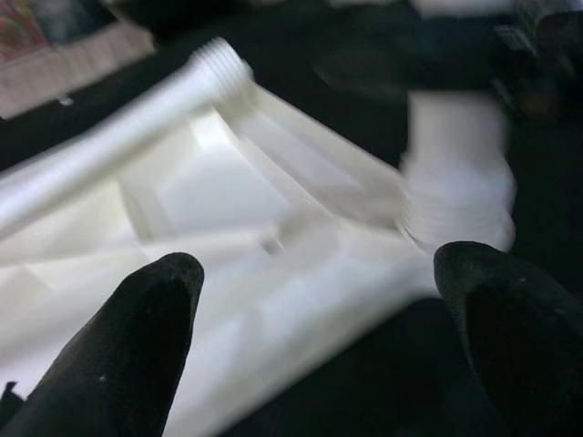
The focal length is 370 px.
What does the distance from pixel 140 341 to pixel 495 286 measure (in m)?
0.067

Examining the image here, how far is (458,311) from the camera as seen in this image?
0.289ft

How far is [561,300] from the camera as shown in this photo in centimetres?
6.4

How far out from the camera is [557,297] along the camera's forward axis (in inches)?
2.55

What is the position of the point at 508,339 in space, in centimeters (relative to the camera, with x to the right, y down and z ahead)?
(4.1, 2.3, 7.1)

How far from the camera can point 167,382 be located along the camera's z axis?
72 mm

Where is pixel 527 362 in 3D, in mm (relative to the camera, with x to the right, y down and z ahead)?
(42, 26, 66)

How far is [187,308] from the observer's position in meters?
0.085

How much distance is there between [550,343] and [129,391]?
0.069 m

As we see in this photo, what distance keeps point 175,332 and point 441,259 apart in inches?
2.66

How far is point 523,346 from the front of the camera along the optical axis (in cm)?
6.7

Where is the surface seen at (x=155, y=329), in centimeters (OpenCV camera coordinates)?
(-2.6, 2.1, 7.0)

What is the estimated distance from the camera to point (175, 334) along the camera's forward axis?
0.256ft

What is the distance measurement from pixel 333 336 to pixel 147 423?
143 millimetres

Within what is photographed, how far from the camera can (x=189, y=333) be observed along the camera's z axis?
8.7 cm

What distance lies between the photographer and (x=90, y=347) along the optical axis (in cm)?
6.1
